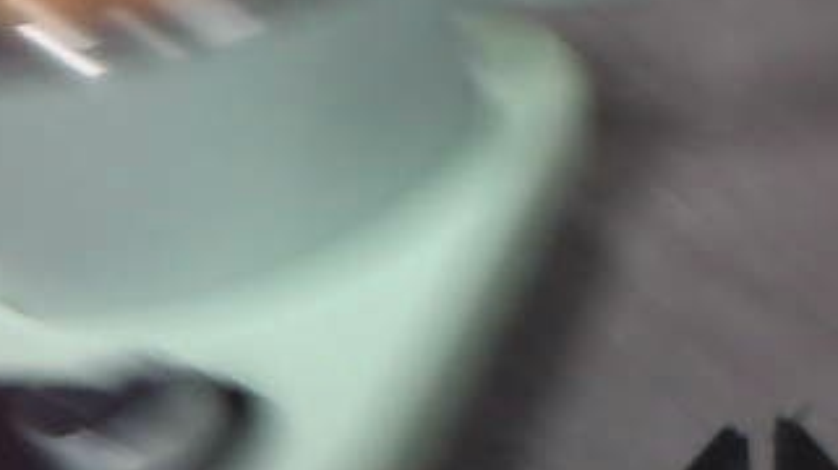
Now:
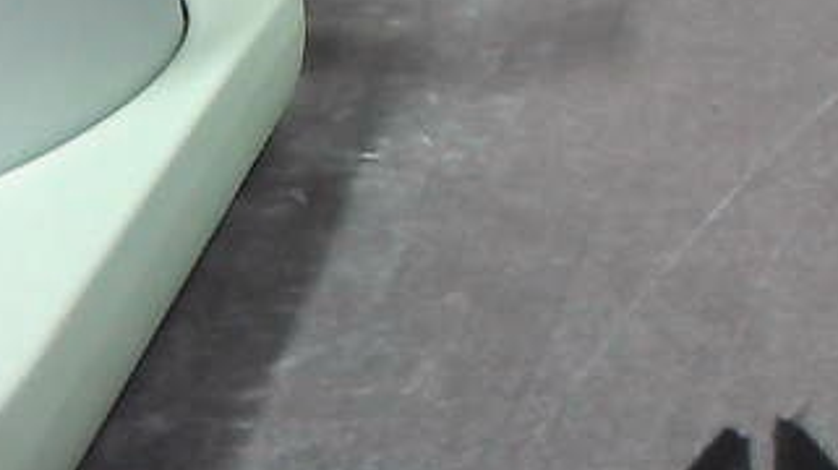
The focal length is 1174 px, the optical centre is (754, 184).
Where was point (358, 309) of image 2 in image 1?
[619, 368]
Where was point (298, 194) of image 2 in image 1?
[578, 261]
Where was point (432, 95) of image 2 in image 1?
[684, 166]
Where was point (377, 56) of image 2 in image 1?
[638, 129]
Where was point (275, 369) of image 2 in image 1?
[550, 421]
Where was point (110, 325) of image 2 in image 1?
[424, 386]
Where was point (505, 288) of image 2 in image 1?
[743, 352]
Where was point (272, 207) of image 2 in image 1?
[550, 272]
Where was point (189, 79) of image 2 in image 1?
[484, 170]
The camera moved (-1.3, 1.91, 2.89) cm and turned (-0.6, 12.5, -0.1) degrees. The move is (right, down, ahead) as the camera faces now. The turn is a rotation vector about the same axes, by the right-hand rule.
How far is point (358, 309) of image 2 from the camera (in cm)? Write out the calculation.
Match in image 1: (619, 368)
Lens distortion: small
With the camera's turn undone = (619, 368) rotated by (0.6, -12.5, 0.1) degrees = (349, 364)
Disparity in y = 364 - 309 = 55 px
Pixels from centre = 364 - 184 = 180 px
Depth = (focal length * move down - pixels from centre * move ahead) / disparity = (1174 * 1.91 - 180 * 2.89) / 55 = (2242.34 - 520.2) / 55 = 1722.14 / 55 = 31.3 cm
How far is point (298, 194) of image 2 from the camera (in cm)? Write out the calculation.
Match in image 1: (578, 261)
Lens distortion: small
With the camera's turn undone = (578, 261) rotated by (0.6, -12.5, 0.1) degrees = (303, 252)
Disparity in y = 252 - 194 = 58 px
Pixels from centre = 252 - 184 = 68 px
Depth = (focal length * move down - pixels from centre * move ahead) / disparity = (1174 * 1.91 - 68 * 2.89) / 58 = (2242.34 - 196.52) / 58 = 2045.82 / 58 = 35.3 cm
